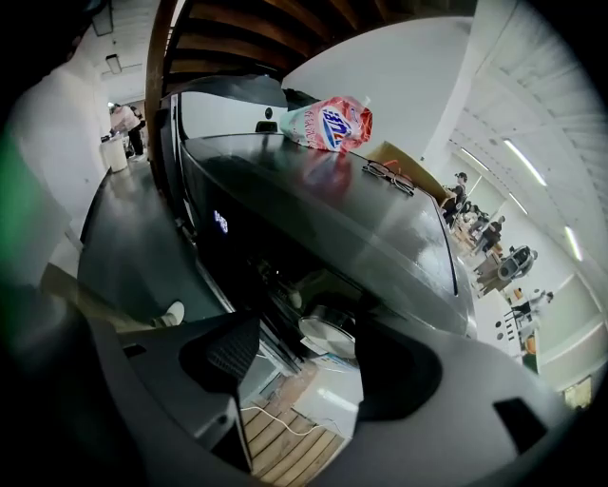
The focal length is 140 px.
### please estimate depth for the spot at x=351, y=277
The spot at x=351, y=277 lies at roughly 3.6 in from the camera.

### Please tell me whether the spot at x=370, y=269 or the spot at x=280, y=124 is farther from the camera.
Between the spot at x=370, y=269 and the spot at x=280, y=124, the one lying at greater depth is the spot at x=280, y=124.

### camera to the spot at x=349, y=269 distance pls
Seen from the camera, the spot at x=349, y=269 lies at a depth of 3.7 in.

